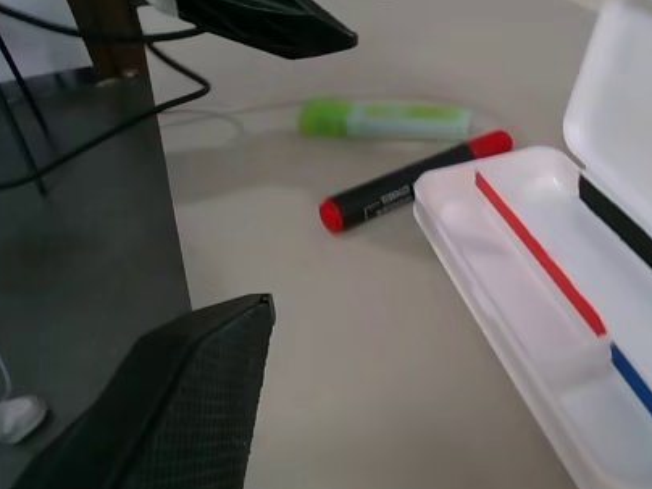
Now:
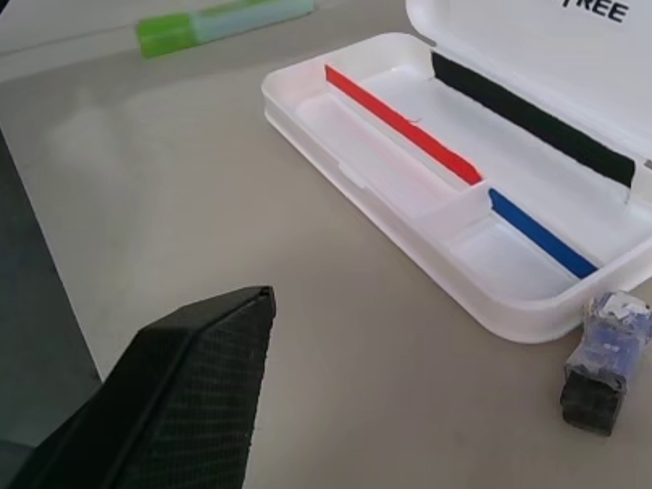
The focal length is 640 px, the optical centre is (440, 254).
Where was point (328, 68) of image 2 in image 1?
[478, 176]
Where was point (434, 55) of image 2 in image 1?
[582, 179]
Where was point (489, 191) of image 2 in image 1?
[611, 346]
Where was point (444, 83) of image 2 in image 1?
[587, 206]
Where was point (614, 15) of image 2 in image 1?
out of view
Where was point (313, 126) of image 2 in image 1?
[455, 233]
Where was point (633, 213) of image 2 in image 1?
out of view
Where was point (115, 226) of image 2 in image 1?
hidden
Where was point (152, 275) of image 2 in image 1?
[289, 361]
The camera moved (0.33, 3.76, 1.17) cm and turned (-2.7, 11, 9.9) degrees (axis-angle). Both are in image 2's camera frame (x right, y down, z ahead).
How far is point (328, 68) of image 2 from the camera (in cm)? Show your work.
In image 1: (478, 176)
Lens distortion: small
Without the rotation = (478, 176) rotated by (2.7, -11, -9.9) degrees = (338, 150)
Disparity in y = 150 − 68 = 82 px
Pixels from centre = 150 − 254 = -104 px
Depth = (focal length × move down − pixels from centre × move ahead) ÷ disparity = (640 × 3.76 − (-104) × 1.17) ÷ 82 = (2406.4 − (-121.68)) ÷ 82 = 2528.08 ÷ 82 = 30.8 cm
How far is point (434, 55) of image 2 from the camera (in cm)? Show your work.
In image 1: (582, 179)
Lens distortion: small
Without the rotation = (582, 179) rotated by (2.7, -11, -9.9) degrees = (441, 138)
Disparity in y = 138 − 55 = 83 px
Pixels from centre = 138 − 254 = -116 px
Depth = (focal length × move down − pixels from centre × move ahead) ÷ disparity = (640 × 3.76 − (-116) × 1.17) ÷ 83 = (2406.4 − (-135.72)) ÷ 83 = 2542.12 ÷ 83 = 30.6 cm
